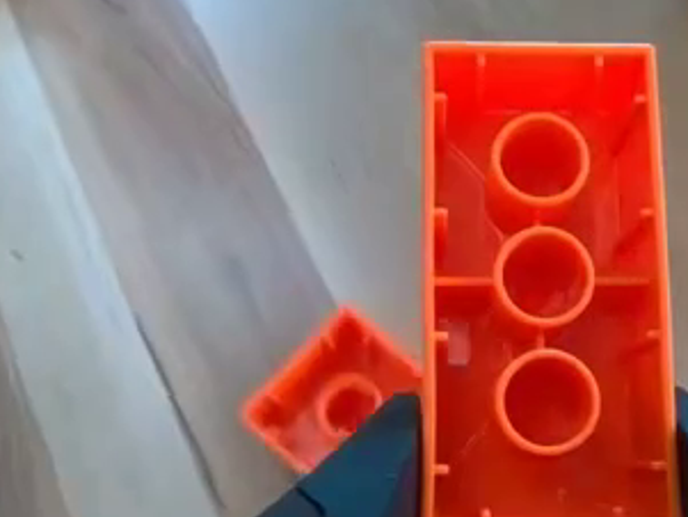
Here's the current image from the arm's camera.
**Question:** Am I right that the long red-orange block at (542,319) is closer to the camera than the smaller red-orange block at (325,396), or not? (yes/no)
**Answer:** Yes.

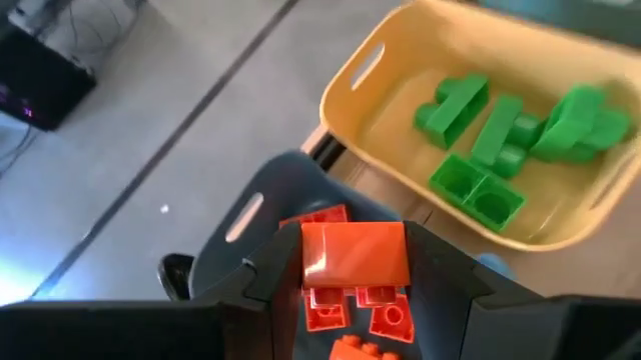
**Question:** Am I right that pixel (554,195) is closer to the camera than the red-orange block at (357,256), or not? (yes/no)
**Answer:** No.

